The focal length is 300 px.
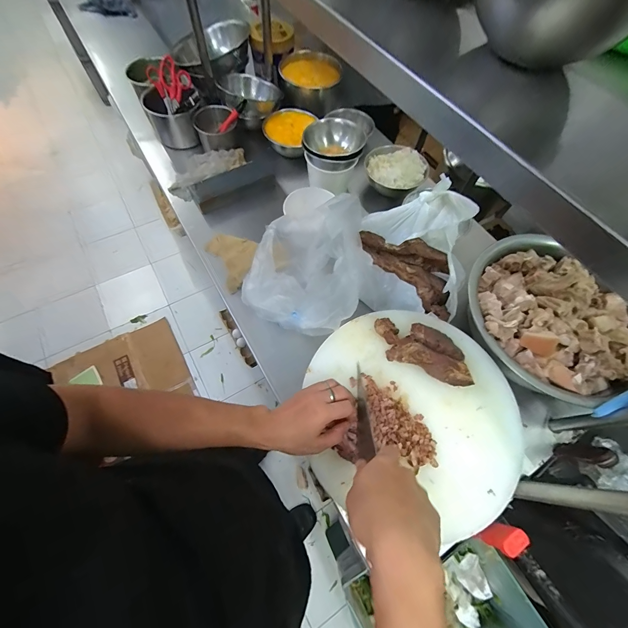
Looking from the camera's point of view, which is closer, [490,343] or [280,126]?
[490,343]

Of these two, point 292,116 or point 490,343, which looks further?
point 292,116

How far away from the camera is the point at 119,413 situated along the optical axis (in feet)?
1.127

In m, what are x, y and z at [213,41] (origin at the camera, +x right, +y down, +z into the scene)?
(-0.340, -0.923, 1.022)

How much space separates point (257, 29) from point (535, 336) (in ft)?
3.837

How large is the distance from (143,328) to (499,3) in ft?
5.779

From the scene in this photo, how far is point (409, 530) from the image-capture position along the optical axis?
25.0 cm

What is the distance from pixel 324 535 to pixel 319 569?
0.367 ft

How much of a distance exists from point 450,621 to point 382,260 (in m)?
0.901

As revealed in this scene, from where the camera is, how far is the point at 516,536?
41.6cm

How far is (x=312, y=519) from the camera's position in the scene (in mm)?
1236

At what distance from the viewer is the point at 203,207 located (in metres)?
0.786

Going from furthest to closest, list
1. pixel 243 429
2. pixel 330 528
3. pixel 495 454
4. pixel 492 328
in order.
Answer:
pixel 330 528, pixel 492 328, pixel 495 454, pixel 243 429

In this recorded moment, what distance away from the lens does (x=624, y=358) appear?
558mm

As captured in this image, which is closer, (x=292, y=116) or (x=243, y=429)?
(x=243, y=429)

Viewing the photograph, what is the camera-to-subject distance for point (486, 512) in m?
0.436

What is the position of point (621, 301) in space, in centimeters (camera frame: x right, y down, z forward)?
(62.6, -2.6, 61.5)

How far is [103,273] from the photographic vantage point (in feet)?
5.759

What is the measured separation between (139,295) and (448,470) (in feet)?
6.075

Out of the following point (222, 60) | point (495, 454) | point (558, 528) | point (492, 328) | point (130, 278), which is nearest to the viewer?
point (495, 454)

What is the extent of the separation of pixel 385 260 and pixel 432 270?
118 millimetres

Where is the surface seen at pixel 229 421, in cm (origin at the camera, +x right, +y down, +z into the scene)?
(-11.2, 14.4, 40.3)

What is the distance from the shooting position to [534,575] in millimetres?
670
